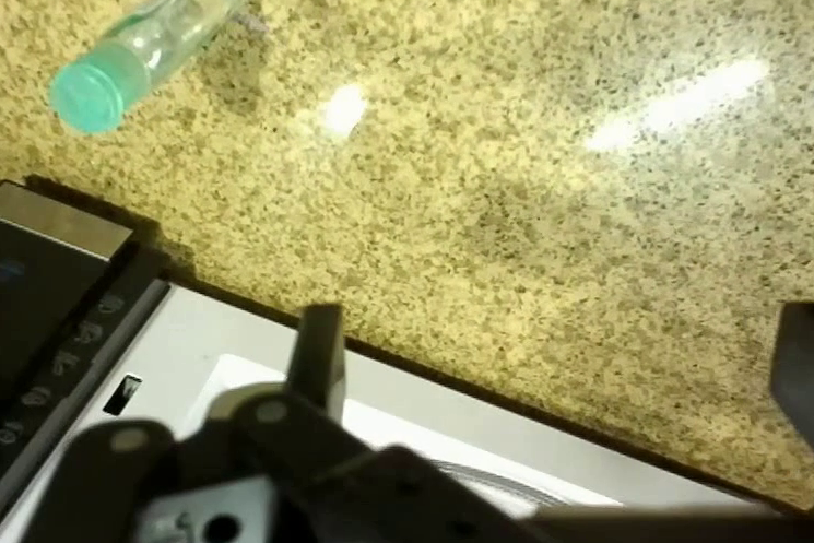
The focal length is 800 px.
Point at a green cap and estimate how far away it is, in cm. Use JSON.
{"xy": [99, 84], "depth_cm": 25.6}
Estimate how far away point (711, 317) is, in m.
0.40
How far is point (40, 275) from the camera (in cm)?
37.7
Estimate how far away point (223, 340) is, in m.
0.42
